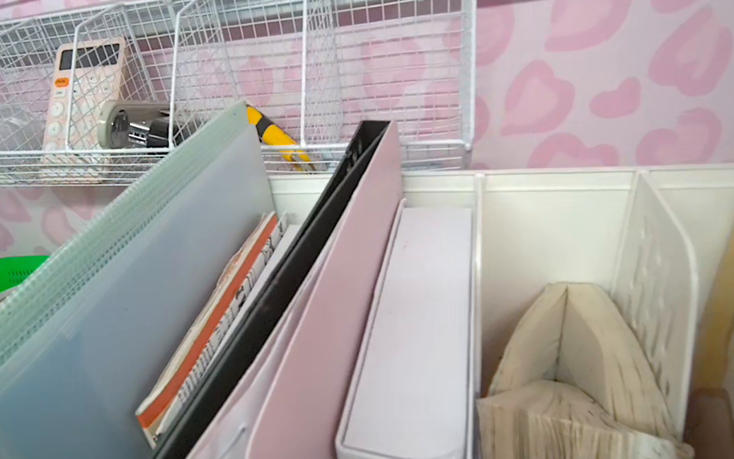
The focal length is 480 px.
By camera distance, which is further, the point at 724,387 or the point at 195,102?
the point at 195,102

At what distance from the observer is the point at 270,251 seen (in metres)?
0.30

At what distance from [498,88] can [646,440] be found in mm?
335

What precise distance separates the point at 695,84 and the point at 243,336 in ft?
1.51

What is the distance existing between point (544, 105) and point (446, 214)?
24.1 centimetres

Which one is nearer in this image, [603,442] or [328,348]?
[328,348]

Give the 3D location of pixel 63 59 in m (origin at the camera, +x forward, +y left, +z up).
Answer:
(0.459, 0.320, 0.167)

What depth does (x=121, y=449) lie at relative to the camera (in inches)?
6.77

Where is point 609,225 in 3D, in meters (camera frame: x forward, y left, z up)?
(0.307, -0.136, 0.001)

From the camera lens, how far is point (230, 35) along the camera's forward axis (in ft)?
1.50

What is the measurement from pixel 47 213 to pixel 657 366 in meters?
0.72

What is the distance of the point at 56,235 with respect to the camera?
64.9cm

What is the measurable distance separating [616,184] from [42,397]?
0.979ft

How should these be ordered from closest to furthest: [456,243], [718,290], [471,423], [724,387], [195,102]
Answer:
[471,423]
[456,243]
[724,387]
[718,290]
[195,102]

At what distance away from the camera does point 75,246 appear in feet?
0.53

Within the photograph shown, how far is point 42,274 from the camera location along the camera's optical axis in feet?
0.49

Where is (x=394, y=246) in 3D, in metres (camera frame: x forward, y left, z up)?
(0.262, -0.012, -0.009)

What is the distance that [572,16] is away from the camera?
1.464 ft

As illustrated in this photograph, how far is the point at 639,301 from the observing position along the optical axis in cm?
28.8

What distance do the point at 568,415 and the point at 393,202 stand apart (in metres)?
0.13

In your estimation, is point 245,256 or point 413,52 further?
point 413,52

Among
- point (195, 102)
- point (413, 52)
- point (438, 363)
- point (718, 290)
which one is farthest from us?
point (195, 102)

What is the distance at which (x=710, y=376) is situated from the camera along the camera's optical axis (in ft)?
0.99
